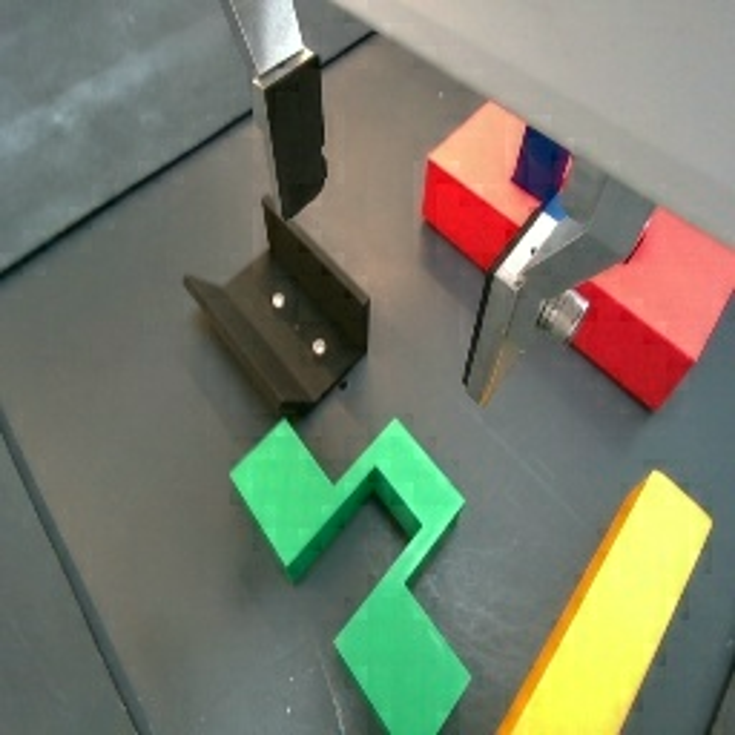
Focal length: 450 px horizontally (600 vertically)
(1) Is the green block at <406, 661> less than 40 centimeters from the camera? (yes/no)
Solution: yes
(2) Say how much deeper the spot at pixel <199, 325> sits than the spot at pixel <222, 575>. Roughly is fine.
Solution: 9 centimeters
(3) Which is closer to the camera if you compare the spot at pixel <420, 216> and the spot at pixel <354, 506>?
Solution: the spot at pixel <354, 506>
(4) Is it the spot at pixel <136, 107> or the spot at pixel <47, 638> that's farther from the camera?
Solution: the spot at pixel <136, 107>
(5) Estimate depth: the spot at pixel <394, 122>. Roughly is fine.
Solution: 50 centimeters
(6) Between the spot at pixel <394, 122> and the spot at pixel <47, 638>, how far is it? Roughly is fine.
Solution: 46 centimeters
